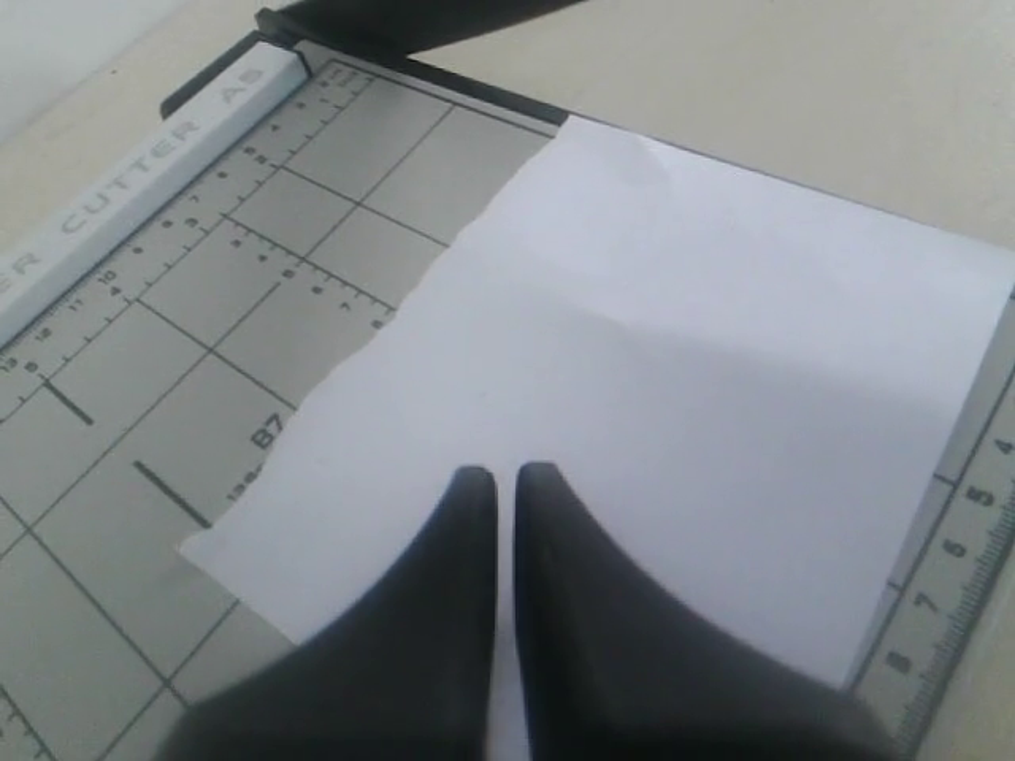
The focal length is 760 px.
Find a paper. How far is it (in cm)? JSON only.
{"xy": [738, 352], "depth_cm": 14.5}
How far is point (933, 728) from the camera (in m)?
0.11
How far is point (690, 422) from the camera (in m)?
0.14
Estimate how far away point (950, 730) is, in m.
0.11
